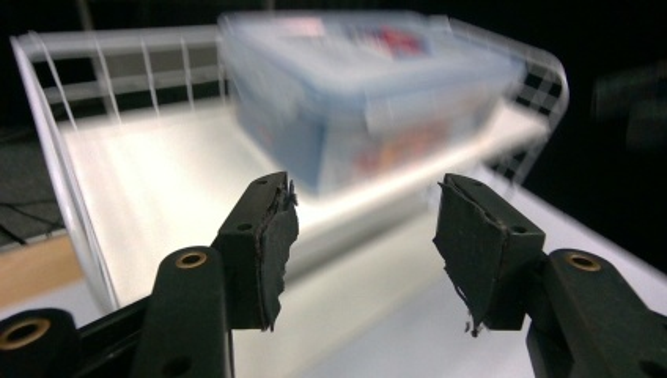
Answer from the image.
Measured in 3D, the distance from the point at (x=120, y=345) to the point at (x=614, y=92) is 0.320 meters.
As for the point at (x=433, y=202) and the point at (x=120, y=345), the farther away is the point at (x=433, y=202).
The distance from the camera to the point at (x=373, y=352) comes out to 0.337 meters.
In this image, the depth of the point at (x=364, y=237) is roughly 0.437 meters.
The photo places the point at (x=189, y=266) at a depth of 0.067 meters.
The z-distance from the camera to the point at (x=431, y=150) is 0.273 meters.
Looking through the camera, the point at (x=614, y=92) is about 0.244 meters away.
